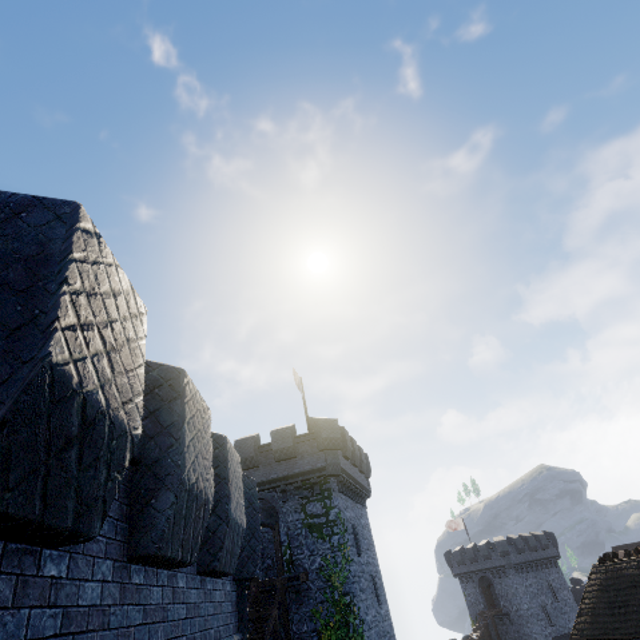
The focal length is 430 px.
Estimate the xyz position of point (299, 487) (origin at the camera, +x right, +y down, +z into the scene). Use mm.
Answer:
(-1316, 9682, 26088)

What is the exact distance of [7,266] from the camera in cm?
233

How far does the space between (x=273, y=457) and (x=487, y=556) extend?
163ft

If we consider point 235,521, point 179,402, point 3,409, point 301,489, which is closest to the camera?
point 3,409

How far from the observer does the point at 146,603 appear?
13.8 feet

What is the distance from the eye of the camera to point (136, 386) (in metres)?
3.24

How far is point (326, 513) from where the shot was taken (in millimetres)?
25327

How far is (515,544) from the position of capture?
206ft

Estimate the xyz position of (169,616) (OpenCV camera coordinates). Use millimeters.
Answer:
(-1637, 3144, 4765)

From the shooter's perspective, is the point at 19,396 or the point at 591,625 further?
the point at 591,625

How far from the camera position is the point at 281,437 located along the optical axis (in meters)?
27.0

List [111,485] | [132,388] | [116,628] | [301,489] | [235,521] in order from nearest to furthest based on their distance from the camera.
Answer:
[111,485] < [132,388] < [116,628] < [235,521] < [301,489]

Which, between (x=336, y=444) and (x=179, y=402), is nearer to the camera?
(x=179, y=402)

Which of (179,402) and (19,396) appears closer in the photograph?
(19,396)

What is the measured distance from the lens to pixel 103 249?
2.93 meters

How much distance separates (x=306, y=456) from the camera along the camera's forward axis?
1046 inches

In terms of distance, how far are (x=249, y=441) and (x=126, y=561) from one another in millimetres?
24313

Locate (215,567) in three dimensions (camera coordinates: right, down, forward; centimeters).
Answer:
(-145, 334, 606)

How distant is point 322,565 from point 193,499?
74.1 ft

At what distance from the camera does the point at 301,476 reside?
86.1 feet

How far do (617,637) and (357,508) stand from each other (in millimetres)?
14680

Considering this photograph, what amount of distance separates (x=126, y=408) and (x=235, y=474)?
4715mm

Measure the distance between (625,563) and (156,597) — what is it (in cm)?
3173
